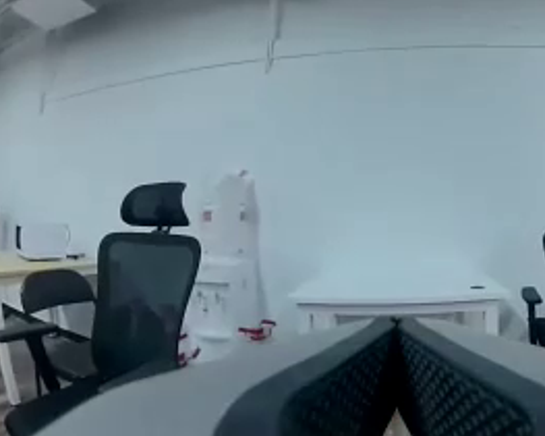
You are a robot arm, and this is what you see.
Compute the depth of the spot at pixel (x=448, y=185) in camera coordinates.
It's about 5.0 ft away.
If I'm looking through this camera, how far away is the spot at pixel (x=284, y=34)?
The camera is 6.4 ft from the spot at pixel (x=284, y=34).
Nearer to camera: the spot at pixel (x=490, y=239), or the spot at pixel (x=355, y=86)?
That's the spot at pixel (x=490, y=239).
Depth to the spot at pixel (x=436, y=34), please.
About 5.1 ft from the camera.
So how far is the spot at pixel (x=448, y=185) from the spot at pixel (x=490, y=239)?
Straight line: 1.3 ft.
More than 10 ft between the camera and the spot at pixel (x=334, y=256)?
no
